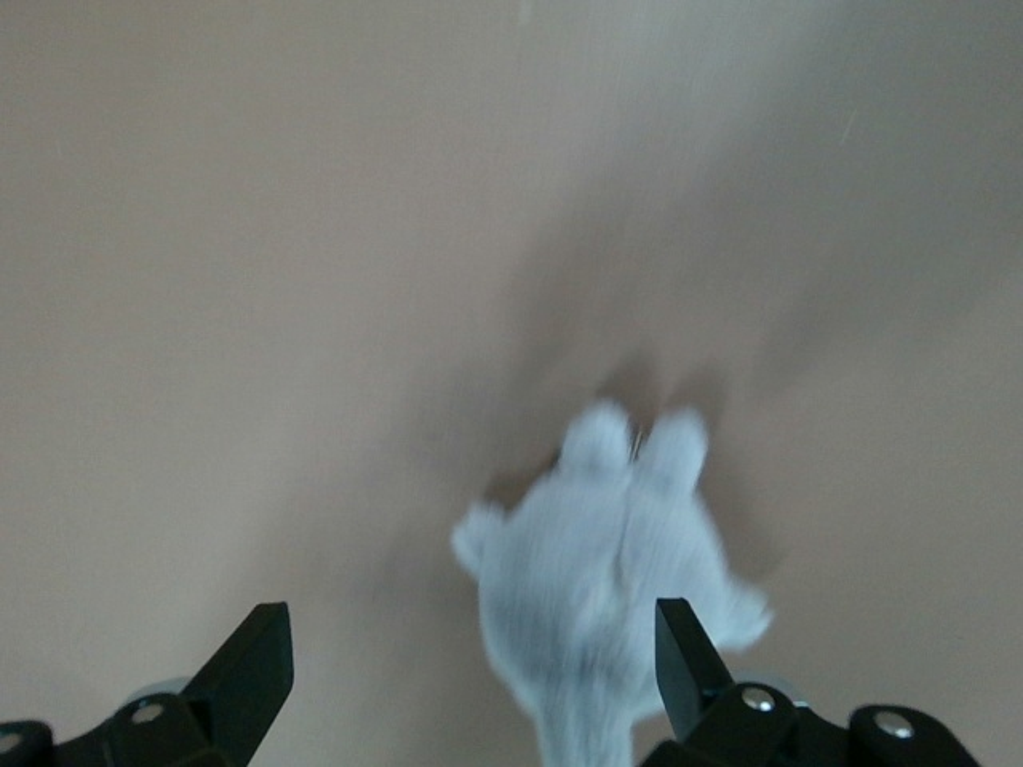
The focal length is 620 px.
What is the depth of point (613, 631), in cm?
21.5
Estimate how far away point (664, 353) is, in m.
0.235
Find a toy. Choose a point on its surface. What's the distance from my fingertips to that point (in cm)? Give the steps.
Where the fingertips would meet: pixel (474, 611), depth ≈ 16.4 cm
Toy: pixel (600, 576), depth ≈ 21.9 cm
Ahead = object depth - fingertip depth = 21.9 - 16.4 = 5.5 cm
Right of the fingertips ≈ 4.1 cm
Down from the fingertips ≈ 0.8 cm
Distance = sqrt(ahead^2 + right^2 + down^2) = sqrt(5.5^2 + 4.1^2 + 0.8^2) = 6.9 cm
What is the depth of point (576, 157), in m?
0.224
